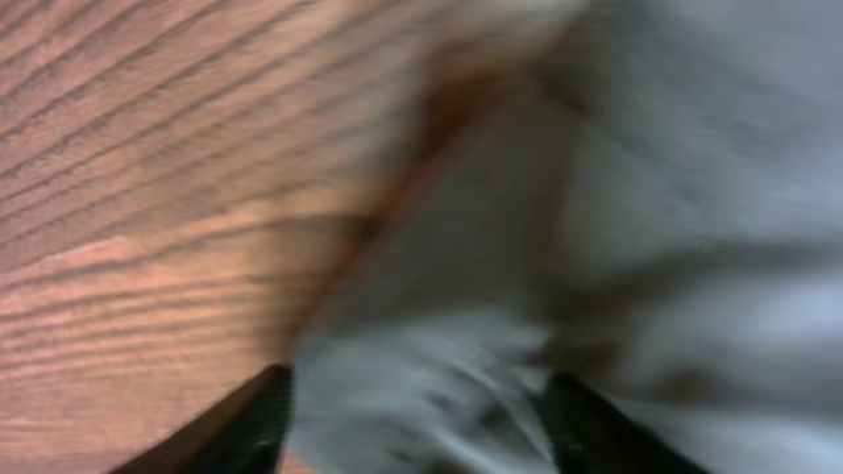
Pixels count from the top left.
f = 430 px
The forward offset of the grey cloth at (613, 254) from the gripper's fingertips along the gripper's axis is 0.5 inches.
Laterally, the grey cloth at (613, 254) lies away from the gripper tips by 1.7 inches right.
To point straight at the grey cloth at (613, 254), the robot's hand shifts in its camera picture up.
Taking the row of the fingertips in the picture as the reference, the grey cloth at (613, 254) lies above it.
